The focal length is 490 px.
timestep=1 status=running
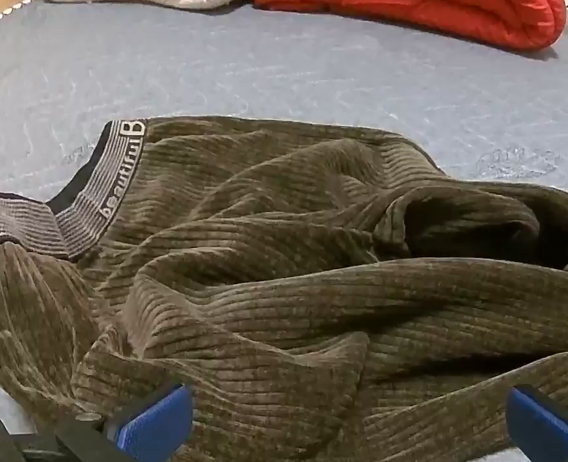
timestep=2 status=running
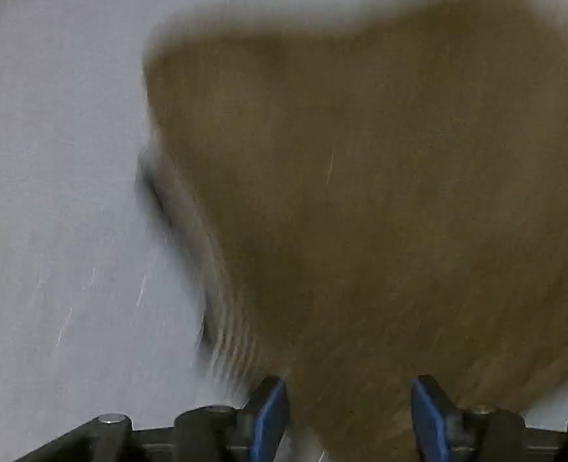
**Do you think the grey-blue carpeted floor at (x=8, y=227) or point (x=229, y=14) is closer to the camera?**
The grey-blue carpeted floor at (x=8, y=227)

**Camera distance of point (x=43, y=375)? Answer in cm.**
23 centimeters

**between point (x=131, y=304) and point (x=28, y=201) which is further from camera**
Point (x=28, y=201)

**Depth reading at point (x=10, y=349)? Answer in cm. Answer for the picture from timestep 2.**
24 centimeters

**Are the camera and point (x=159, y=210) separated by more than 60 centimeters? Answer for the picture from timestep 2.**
Nope

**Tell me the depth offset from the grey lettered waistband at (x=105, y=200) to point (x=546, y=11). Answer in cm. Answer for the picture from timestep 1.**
32 centimeters

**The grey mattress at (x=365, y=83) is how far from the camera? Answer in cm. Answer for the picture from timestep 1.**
65 centimeters

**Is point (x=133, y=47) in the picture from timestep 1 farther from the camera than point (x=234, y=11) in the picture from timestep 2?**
Yep

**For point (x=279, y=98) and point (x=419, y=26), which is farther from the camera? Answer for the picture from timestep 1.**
Point (x=419, y=26)

